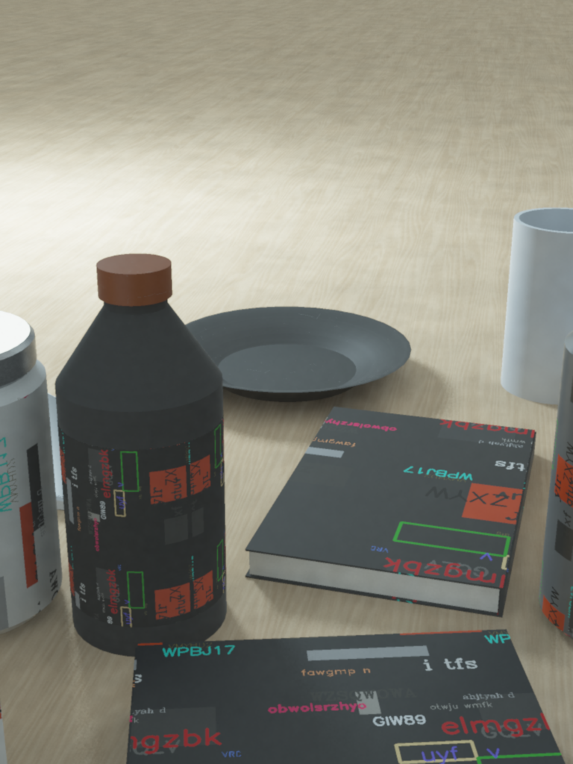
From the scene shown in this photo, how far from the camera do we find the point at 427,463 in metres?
0.627

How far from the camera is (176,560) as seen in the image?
1.558 feet

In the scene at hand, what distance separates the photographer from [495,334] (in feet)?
2.847

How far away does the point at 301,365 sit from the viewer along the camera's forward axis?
2.610 ft

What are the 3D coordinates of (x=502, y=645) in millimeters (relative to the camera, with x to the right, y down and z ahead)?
(84, 103, 447)

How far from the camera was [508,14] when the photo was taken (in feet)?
12.225

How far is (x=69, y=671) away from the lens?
1.570 ft

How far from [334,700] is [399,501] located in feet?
0.605

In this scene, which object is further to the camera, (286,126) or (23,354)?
(286,126)

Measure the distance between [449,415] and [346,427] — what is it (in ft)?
0.288

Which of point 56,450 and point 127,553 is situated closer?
point 127,553

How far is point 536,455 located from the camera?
0.673m

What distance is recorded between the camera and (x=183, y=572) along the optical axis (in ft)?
1.571

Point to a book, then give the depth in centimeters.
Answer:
(401, 511), 57.7 centimeters

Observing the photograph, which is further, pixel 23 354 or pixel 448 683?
pixel 23 354

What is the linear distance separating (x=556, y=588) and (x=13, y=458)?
9.34 inches

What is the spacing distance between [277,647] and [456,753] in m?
0.086

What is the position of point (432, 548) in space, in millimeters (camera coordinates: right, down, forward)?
(69, 79, 543)
